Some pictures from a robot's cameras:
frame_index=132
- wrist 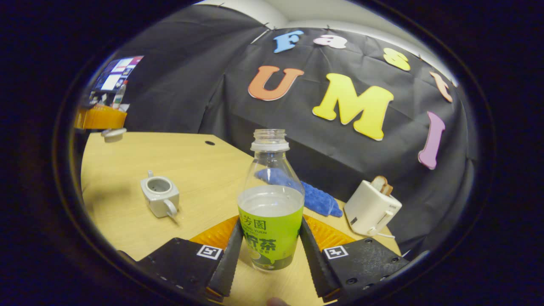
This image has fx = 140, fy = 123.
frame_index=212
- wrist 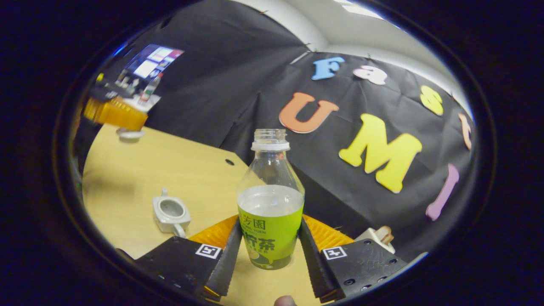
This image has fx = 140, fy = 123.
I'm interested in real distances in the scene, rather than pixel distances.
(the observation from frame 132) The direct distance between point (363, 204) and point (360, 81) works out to 653 millimeters.
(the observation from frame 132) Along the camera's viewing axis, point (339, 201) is 539 millimeters out.
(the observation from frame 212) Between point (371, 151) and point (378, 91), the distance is 474 millimeters.
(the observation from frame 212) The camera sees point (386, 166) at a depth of 436 millimeters.
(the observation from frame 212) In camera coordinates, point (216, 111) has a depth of 853 millimeters.
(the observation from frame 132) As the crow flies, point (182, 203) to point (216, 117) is 797 millimeters.
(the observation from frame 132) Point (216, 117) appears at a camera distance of 866 millimeters.
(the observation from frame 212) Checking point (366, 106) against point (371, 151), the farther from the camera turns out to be point (366, 106).
